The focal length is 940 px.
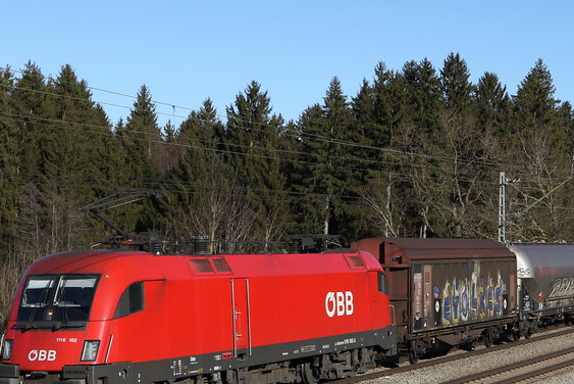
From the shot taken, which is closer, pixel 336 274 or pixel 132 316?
pixel 132 316

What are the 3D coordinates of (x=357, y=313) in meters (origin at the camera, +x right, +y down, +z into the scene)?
(1.92, 3.29, 25.54)

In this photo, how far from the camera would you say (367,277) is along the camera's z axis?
26.1 metres

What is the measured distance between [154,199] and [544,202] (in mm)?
27862

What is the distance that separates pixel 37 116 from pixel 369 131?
78.7ft

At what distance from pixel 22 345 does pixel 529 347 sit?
2159 centimetres

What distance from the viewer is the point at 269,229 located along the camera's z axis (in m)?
62.3

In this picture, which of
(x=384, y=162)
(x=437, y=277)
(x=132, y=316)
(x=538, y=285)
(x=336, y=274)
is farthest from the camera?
(x=384, y=162)

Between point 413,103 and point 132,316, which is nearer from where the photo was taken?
point 132,316

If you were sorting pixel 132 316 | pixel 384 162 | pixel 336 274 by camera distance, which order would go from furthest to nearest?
pixel 384 162 → pixel 336 274 → pixel 132 316

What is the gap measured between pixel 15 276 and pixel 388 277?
12704 mm

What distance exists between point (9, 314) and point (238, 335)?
4.79m

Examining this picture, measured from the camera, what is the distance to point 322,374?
81.3 feet

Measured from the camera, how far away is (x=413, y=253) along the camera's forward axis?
95.3 ft

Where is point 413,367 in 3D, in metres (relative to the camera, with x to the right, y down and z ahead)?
(3.85, 5.33, 28.40)

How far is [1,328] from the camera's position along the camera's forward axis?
23.7 m

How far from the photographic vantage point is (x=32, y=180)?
66.1 metres

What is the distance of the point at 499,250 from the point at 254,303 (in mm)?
16261

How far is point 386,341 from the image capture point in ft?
88.7

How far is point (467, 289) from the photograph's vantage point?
32.3m

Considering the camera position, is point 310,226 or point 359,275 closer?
point 359,275

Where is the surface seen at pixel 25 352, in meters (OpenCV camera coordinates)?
(-4.80, 2.98, 17.93)

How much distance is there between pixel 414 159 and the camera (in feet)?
211
